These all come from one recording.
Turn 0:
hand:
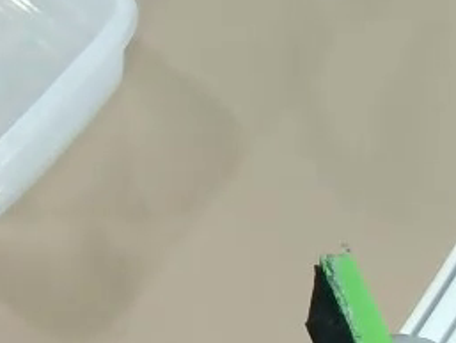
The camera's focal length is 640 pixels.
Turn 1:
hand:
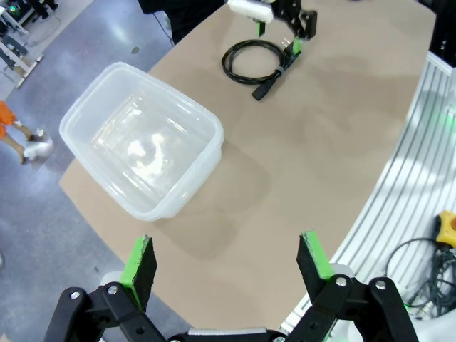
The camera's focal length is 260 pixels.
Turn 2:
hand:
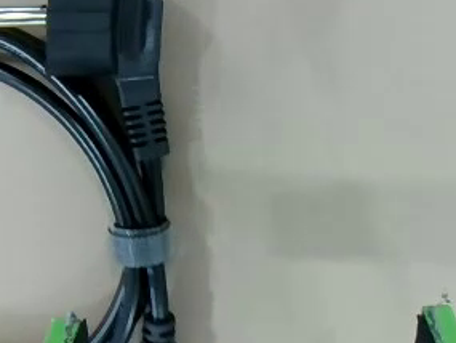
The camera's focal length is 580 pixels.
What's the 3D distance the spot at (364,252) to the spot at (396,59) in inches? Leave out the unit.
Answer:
2.7
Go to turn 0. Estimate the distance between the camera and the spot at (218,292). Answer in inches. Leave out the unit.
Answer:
17.8
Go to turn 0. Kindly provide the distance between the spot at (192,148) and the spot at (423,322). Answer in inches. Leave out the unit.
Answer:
11.7
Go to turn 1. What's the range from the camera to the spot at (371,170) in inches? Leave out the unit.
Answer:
18.0
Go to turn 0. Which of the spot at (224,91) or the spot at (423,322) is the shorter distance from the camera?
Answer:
spot at (224,91)
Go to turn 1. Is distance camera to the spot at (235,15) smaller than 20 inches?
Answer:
No
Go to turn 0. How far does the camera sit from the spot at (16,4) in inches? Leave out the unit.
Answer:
19.9
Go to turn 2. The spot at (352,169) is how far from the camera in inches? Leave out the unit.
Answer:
7.5
